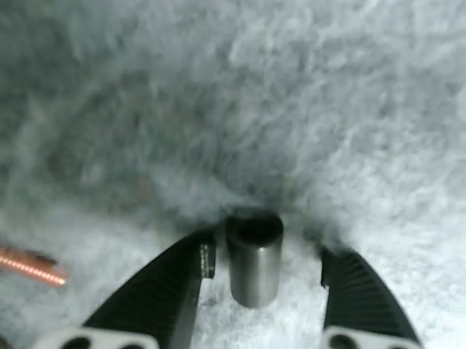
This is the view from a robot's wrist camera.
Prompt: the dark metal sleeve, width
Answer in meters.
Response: 0.017 m

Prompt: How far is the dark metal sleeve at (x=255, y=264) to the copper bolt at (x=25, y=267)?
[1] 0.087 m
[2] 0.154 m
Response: [1] 0.087 m

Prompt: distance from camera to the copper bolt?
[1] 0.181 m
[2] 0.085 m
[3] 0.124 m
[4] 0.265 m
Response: [3] 0.124 m

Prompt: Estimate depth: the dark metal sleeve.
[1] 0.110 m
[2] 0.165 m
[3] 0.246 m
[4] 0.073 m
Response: [1] 0.110 m

